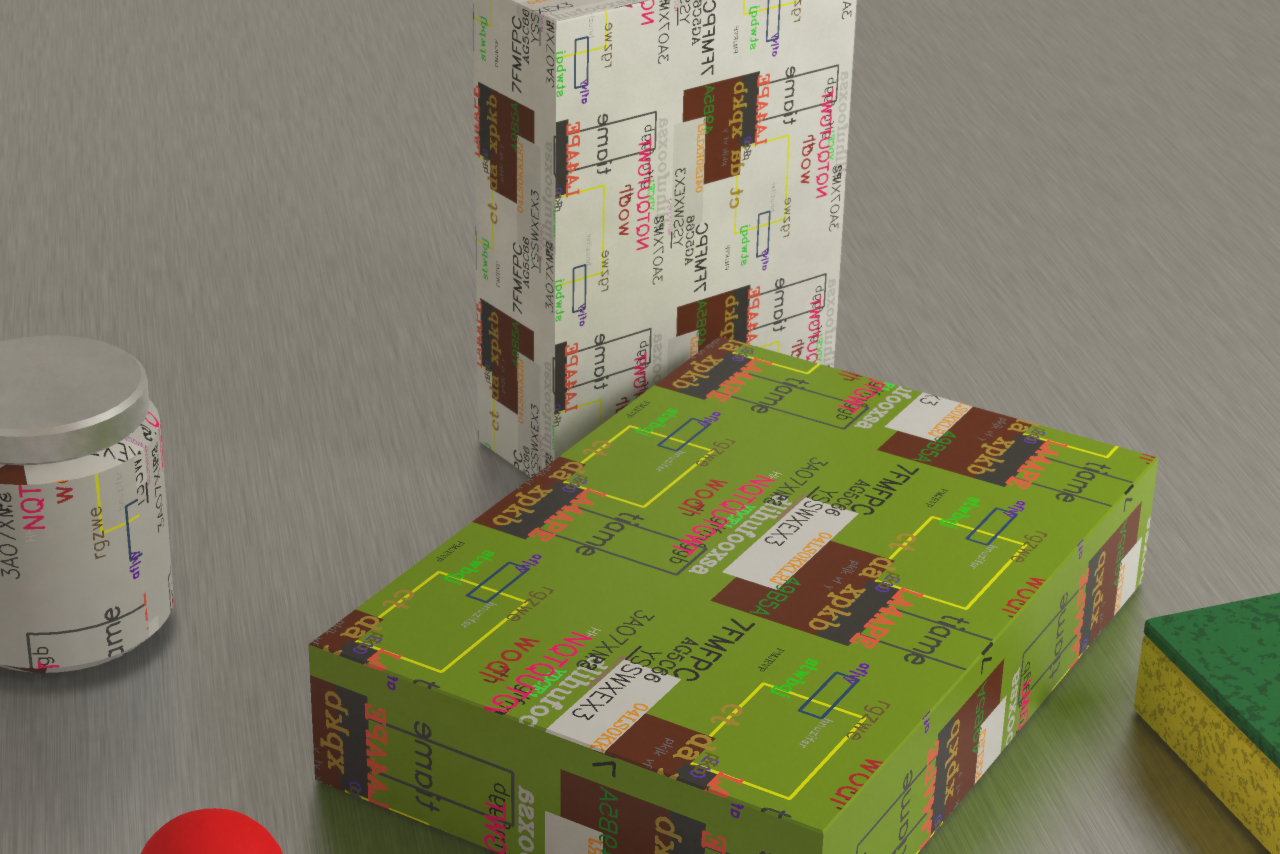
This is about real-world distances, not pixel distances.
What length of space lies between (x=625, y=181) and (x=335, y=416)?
0.640 feet

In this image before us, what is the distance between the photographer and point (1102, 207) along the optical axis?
54.85 inches

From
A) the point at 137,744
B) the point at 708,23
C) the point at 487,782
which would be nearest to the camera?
the point at 487,782

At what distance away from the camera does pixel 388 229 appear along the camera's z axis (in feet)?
4.423

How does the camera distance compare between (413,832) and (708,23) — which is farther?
(708,23)

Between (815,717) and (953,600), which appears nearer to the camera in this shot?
(815,717)

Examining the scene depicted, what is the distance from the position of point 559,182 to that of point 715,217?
0.090 meters

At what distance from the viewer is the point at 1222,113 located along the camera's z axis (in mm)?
1523

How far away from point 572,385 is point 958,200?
39.0 centimetres

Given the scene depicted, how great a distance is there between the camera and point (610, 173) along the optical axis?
3.442ft

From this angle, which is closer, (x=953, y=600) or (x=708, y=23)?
(x=953, y=600)

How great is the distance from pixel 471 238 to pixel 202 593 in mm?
366

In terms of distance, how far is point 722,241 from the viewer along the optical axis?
110.3cm

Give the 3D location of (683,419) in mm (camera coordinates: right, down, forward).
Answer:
(18, -3, 1039)

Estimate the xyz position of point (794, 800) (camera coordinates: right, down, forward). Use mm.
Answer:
(49, 119, 812)

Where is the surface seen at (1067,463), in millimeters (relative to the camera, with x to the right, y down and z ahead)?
(169, 14, 1012)

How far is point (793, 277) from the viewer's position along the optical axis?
3.737 ft

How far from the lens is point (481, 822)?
87.8 cm

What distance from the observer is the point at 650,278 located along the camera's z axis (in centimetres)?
108.6

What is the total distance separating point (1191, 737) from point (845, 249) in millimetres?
469

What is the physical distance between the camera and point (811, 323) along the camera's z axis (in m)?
1.158

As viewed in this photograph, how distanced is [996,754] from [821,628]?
0.289 ft

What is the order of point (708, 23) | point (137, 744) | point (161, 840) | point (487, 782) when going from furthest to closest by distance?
point (708, 23), point (137, 744), point (487, 782), point (161, 840)
